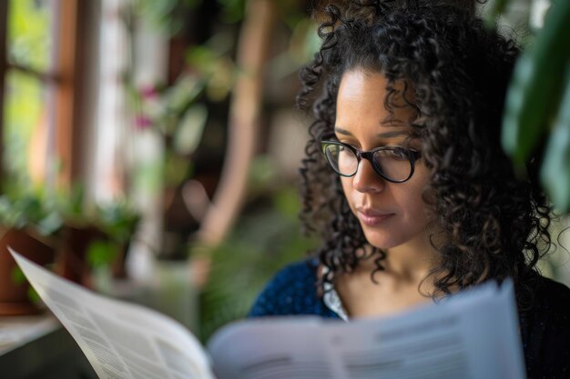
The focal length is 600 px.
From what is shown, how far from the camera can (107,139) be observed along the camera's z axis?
7.19 feet

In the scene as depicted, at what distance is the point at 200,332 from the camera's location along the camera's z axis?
2385mm

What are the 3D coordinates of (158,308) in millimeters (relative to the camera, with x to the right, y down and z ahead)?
(-448, 423, 2146)

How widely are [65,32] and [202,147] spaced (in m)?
1.82

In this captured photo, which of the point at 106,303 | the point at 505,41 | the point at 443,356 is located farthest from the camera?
the point at 505,41

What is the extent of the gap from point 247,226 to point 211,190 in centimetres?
90

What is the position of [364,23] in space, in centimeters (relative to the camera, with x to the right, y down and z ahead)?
(13, -28, 102)

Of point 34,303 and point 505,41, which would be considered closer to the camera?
point 505,41

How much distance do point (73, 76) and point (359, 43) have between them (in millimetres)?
1327

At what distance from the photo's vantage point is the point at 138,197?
258 centimetres

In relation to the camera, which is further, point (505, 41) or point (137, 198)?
point (137, 198)

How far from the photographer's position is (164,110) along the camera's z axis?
245 centimetres

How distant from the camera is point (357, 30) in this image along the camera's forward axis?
102 cm

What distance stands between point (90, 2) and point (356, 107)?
150 cm

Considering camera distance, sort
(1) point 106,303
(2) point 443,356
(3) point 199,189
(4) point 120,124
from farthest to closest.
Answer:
(3) point 199,189
(4) point 120,124
(1) point 106,303
(2) point 443,356

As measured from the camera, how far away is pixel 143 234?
8.70 feet

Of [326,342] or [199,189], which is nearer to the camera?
[326,342]

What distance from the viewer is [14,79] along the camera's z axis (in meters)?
1.61

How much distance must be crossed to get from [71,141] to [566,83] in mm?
1811

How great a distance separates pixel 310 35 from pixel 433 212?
4.07 feet

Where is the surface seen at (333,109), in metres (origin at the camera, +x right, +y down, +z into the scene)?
(0.09, -0.15, 1.15)

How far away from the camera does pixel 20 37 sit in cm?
164

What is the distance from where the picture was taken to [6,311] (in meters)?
1.26
